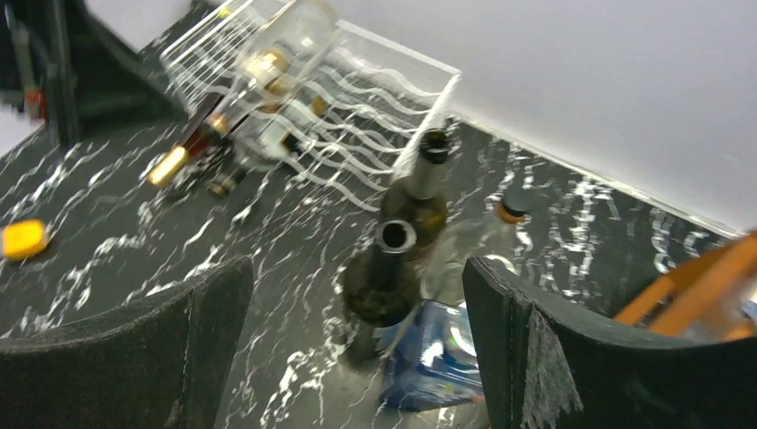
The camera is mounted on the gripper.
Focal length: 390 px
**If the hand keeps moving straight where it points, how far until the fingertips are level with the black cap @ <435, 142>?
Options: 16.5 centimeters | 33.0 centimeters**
16.5 centimeters

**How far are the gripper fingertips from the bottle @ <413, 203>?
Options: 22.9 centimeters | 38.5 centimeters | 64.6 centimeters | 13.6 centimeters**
22.9 centimeters

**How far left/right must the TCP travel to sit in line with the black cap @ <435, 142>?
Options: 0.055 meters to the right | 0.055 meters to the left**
0.055 meters to the right

